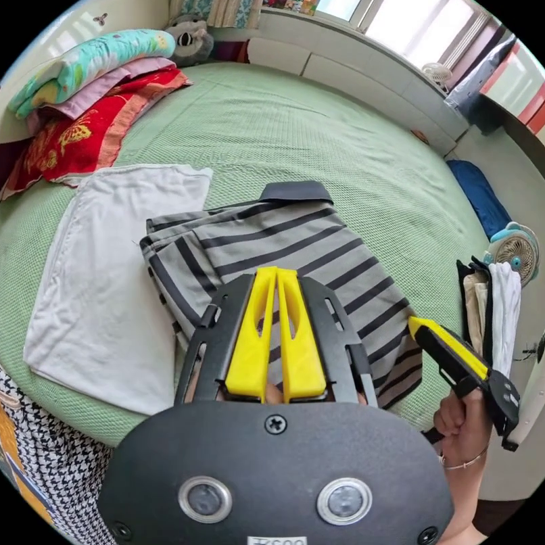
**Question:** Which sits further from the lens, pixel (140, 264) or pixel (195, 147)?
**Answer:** When pixel (195, 147) and pixel (140, 264) are compared by camera distance, the farther is pixel (195, 147).

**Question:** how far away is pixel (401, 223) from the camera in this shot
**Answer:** In this image, the depth of pixel (401, 223) is roughly 38.6 cm.

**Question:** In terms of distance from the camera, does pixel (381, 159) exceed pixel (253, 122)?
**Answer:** yes

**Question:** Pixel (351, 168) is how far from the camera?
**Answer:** From the lens, pixel (351, 168) is about 41.8 cm away.

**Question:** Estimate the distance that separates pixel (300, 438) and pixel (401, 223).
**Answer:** Pixel (300, 438) and pixel (401, 223) sit about 48.8 cm from each other.

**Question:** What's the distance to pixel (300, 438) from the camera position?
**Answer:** Seen from the camera, pixel (300, 438) lies at a depth of 4.1 cm.

